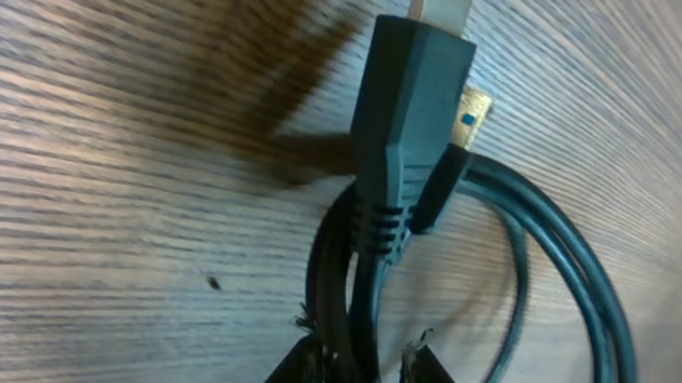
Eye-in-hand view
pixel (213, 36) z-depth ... 8.8 cm
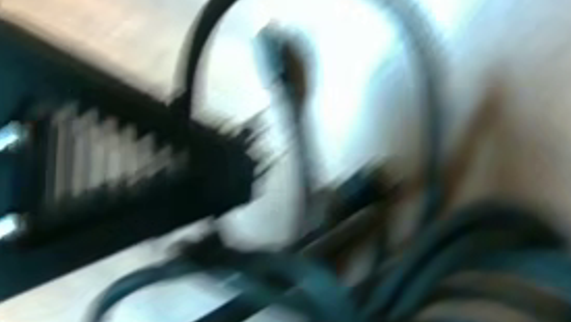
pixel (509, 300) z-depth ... 20.7 cm
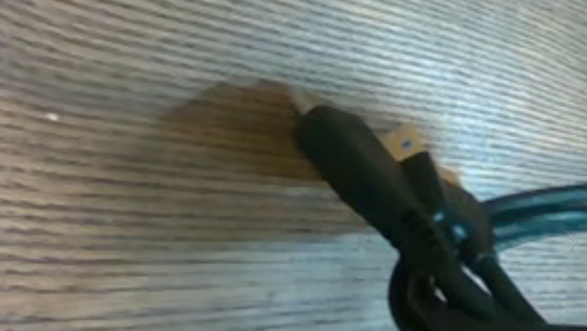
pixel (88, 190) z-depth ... 14.9 cm
